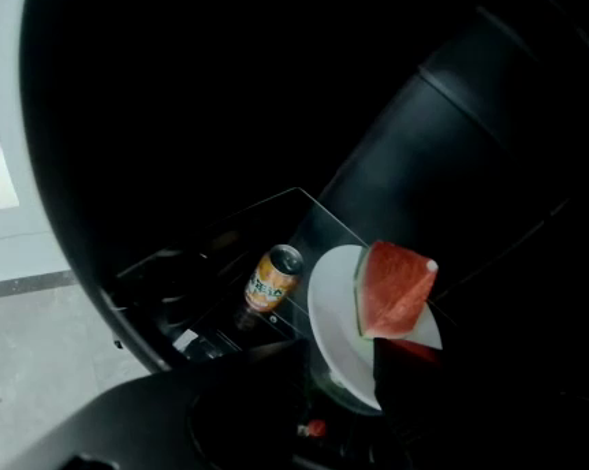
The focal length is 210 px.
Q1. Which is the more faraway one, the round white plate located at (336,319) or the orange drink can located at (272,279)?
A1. The orange drink can

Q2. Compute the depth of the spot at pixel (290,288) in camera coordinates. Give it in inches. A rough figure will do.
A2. Approximately 12 in

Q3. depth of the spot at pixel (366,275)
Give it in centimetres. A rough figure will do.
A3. Approximately 15 cm

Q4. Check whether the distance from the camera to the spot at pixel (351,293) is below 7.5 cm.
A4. No

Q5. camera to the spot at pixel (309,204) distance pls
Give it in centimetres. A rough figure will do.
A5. Approximately 26 cm

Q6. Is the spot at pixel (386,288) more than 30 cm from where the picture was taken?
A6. No

